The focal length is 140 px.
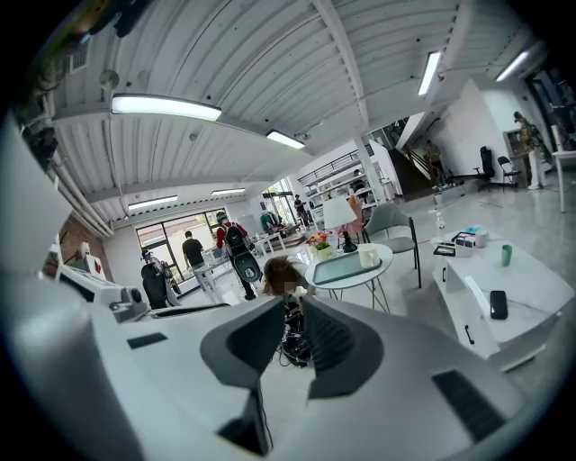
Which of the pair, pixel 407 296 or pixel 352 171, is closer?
pixel 407 296

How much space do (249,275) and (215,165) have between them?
2707 millimetres

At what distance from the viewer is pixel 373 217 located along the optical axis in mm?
1374

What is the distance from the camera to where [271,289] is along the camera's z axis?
3.847 ft

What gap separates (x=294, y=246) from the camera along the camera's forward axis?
4779 mm

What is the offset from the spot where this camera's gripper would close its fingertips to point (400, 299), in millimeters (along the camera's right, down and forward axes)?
(962, 558, 850)

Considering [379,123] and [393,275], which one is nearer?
[393,275]

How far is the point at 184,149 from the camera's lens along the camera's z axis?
1.840 metres

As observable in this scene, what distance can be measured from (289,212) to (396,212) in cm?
416.0

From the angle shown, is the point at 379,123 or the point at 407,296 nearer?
the point at 407,296

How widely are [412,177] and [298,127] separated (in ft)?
14.939

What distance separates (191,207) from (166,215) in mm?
885

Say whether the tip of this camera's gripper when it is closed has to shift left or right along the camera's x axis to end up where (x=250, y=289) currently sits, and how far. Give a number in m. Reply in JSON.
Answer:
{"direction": "left", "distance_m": 0.692}

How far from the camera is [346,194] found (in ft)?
12.152

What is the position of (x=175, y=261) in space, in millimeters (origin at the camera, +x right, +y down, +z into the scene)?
(-3891, 1015, 3632)

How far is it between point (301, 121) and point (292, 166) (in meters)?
2.133

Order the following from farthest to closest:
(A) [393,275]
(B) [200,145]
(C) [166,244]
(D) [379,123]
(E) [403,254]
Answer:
(C) [166,244]
(D) [379,123]
(B) [200,145]
(E) [403,254]
(A) [393,275]

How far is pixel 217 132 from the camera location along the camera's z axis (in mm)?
1902

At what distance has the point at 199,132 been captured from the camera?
1697 millimetres

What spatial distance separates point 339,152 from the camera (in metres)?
4.526

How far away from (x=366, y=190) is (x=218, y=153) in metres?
3.739

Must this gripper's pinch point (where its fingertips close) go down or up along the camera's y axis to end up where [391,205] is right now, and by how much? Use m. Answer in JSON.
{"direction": "up", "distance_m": 0.323}

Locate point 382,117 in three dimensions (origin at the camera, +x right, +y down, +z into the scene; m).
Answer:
(2.530, -3.222, 2.788)

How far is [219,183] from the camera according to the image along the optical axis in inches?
132.89

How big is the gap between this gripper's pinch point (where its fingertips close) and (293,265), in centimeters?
122.1

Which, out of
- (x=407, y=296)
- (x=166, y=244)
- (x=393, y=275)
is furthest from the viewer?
(x=166, y=244)

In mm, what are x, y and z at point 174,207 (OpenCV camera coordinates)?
(-3888, -764, 3613)
